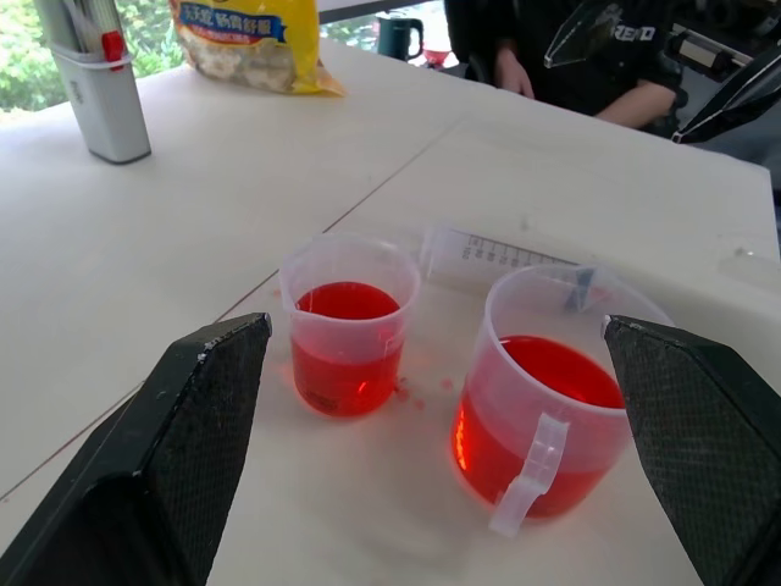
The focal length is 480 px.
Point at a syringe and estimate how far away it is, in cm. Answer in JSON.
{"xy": [511, 256], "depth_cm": 36.5}
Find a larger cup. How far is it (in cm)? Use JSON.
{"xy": [557, 404], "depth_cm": 18.9}
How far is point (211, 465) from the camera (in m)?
0.071
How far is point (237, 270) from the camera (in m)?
0.376
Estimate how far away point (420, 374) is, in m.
0.320
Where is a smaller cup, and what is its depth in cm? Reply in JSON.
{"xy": [352, 324], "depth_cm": 23.6}
